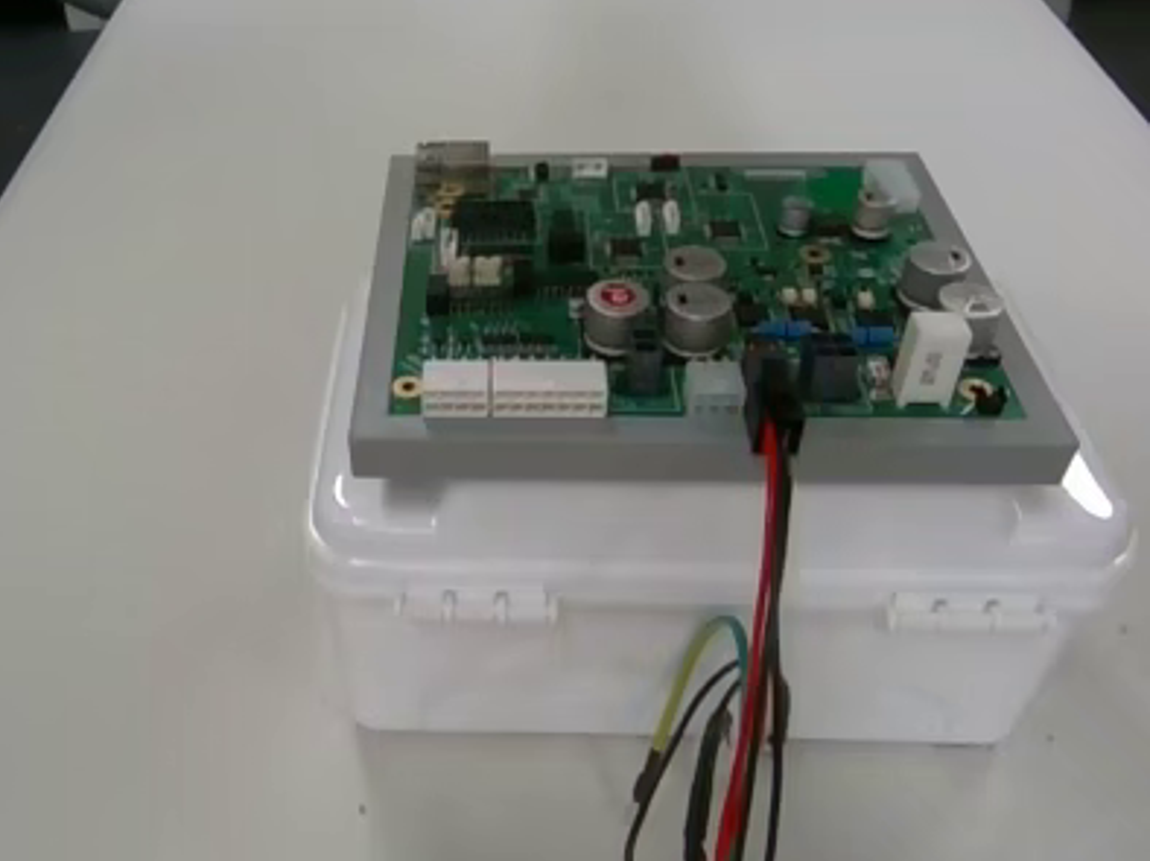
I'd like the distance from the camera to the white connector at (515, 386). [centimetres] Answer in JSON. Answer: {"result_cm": 30.8}
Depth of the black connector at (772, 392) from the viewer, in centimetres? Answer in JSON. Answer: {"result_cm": 30.1}
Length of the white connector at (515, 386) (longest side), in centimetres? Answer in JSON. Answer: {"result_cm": 3.0}
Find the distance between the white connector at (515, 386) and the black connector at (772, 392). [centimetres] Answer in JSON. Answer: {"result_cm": 6.8}
